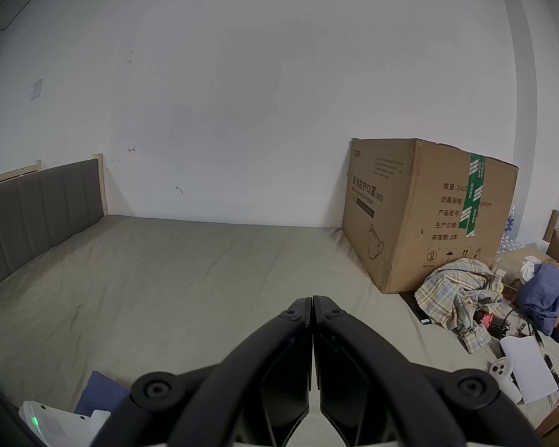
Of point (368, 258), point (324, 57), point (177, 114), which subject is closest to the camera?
point (368, 258)

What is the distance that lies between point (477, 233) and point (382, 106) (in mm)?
807

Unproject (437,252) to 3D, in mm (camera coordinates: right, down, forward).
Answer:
(505, 105, 588)

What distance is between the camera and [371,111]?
3.233 feet

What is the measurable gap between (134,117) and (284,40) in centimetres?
94.1

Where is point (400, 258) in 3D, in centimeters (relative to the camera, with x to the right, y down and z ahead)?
(36.7, 11.5, 60.2)

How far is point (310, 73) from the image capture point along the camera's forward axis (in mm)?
934

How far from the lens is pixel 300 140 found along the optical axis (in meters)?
1.063

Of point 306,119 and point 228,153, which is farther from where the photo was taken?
point 228,153

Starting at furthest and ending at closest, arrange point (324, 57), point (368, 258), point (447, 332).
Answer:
point (324, 57), point (368, 258), point (447, 332)

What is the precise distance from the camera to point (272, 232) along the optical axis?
111.1 centimetres

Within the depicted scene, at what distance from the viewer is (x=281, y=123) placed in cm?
103.5

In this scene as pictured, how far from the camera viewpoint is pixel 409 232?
1.867 feet

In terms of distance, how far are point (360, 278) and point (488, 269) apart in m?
0.474

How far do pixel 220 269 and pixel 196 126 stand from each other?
75.1 cm

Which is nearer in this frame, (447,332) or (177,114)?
(447,332)

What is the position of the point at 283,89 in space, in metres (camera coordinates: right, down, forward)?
(-0.001, -0.668, 0.972)

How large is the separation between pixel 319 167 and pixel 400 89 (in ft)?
2.119

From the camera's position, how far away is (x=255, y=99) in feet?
3.267

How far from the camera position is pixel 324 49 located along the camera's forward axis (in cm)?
88.0

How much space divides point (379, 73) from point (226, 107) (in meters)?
0.834

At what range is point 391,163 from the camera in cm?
62.4

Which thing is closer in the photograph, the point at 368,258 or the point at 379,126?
the point at 368,258
